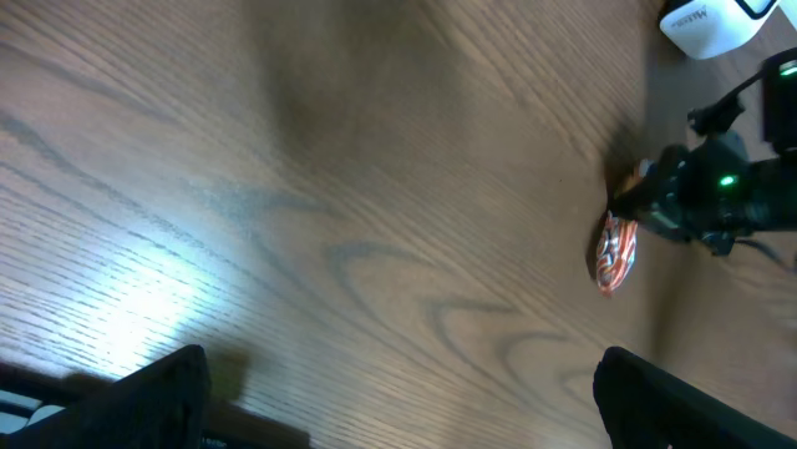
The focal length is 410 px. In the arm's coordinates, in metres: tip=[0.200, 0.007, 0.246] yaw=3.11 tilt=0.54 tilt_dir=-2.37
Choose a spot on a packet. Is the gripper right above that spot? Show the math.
Packet: at (615, 250)
Going straight down, the gripper lands at: (278, 242)
Offset right in the picture ≈ 0.356 m
Offset up in the picture ≈ -0.017 m
Picture right, in the arm's axes = (cos(yaw), sin(yaw)) = (cos(3.11), sin(3.11)) = (-1.000, 0.032)
Picture up, in the arm's axes = (-sin(yaw), cos(yaw)) = (-0.032, -1.000)
Move = offset right × picture right + offset up × picture up = 0.356 × (-1.000, 0.032) + (-0.017) × (-0.032, -1.000) = (-0.355, 0.028) m
New position = tip + move = (0.200, 0.007) + (-0.355, 0.028) = (-0.155, 0.035) m
Length of the move = √((-0.355)² + 0.028²) = 0.356 m
Lined up (within 0.02 m)? 0.356 ≥ 0.02, so no
